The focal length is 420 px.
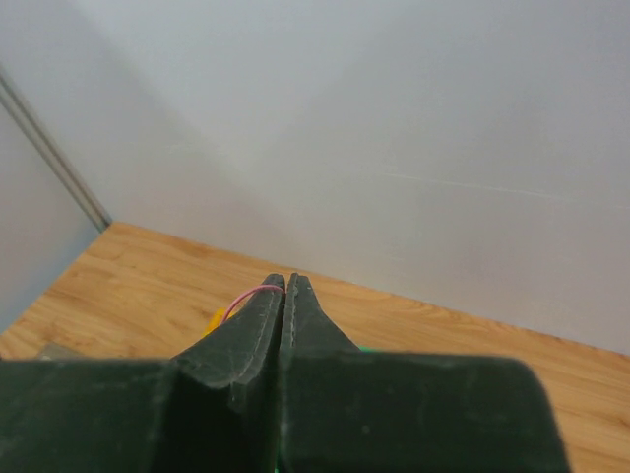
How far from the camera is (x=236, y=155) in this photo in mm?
591

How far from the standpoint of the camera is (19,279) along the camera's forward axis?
811 mm

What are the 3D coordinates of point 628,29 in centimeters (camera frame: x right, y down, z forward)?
(22.5, -14.9, 30.8)

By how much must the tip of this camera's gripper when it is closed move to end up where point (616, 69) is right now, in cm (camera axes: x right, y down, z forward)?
(24.2, -14.5, 17.9)

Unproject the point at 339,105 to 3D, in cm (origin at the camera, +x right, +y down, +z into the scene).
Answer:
(2.6, -14.2, 45.9)

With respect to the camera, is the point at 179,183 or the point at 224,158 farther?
the point at 179,183

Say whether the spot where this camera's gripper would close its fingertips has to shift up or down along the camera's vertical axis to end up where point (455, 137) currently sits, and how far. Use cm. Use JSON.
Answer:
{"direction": "up", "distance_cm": 11.6}

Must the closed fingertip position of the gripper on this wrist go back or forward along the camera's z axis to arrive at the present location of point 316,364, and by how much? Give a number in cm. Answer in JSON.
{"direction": "back", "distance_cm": 11.5}

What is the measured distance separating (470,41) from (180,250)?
640 millimetres

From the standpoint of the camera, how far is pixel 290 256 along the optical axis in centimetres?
71.8

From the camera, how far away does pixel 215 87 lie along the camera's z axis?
0.517 meters

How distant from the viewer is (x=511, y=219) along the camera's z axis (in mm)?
469

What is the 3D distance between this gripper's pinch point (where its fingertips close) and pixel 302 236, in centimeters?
51.2

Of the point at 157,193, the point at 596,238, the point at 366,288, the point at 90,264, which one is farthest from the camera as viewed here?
the point at 90,264

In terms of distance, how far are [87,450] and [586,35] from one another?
0.401 m

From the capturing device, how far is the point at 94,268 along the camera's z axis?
2.746 ft

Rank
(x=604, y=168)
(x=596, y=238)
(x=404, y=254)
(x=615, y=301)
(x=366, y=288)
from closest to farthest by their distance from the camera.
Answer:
(x=604, y=168)
(x=596, y=238)
(x=615, y=301)
(x=404, y=254)
(x=366, y=288)

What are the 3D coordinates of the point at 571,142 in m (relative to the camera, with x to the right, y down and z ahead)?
(0.228, -0.084, 0.382)

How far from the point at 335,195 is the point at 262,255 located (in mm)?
248

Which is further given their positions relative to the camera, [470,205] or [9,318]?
[9,318]

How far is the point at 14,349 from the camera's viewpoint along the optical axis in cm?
72.8

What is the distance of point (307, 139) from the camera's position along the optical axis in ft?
1.683

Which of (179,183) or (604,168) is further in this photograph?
(179,183)

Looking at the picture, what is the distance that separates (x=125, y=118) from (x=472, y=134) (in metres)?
0.509

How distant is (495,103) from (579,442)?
1.271 feet

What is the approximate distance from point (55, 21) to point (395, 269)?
58.2 centimetres

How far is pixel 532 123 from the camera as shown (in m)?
0.385
